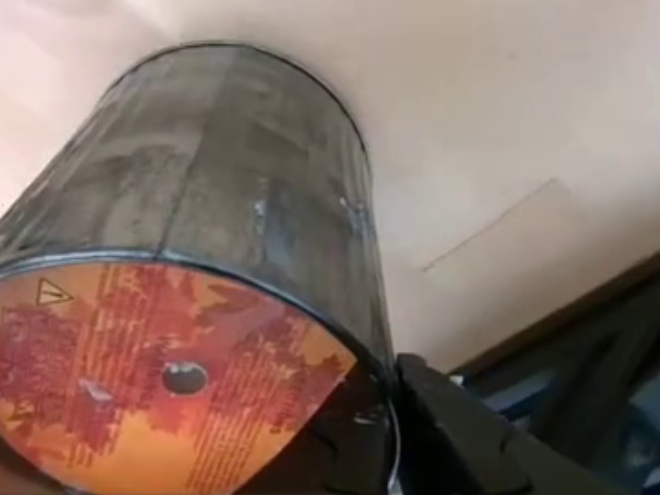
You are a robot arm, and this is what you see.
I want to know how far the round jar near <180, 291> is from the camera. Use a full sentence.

The round jar near <180, 291> sits 10.8cm from the camera.

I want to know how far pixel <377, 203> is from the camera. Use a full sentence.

Pixel <377, 203> sits 17.9cm from the camera.

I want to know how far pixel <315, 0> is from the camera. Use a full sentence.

Pixel <315, 0> sits 15.0cm from the camera.

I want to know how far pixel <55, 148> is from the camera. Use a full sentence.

Pixel <55, 148> sits 19.3cm from the camera.

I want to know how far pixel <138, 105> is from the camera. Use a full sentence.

Pixel <138, 105> sits 12.6cm from the camera.

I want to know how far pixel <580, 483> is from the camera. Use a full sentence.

Pixel <580, 483> sits 6.0cm from the camera.

